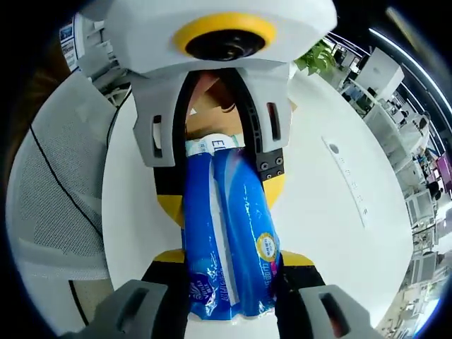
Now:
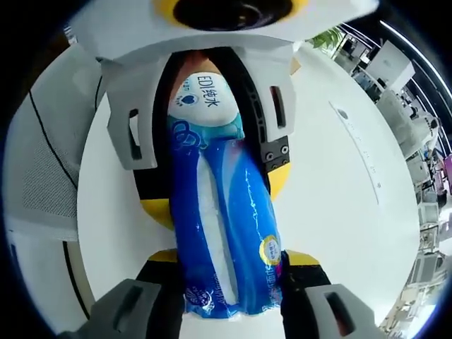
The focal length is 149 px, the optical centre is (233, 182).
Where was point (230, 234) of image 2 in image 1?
moved
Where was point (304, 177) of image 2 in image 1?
[298, 219]
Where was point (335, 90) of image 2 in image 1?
[327, 121]
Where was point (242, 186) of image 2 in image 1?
moved
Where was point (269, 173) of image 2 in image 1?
moved
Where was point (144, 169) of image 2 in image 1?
moved
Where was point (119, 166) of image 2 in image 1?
[145, 217]
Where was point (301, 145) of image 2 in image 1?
[296, 191]
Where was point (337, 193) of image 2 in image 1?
[325, 227]
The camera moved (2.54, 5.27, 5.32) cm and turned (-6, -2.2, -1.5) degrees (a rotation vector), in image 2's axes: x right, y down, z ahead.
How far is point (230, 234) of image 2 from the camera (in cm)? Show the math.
Same point in image 1: it moved, so can't triangulate
Depth ~ 7.9 cm
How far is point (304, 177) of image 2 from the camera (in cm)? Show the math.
Same point in image 1: (298, 219)
Lens distortion: too large to triangulate
Depth ~ 19.8 cm
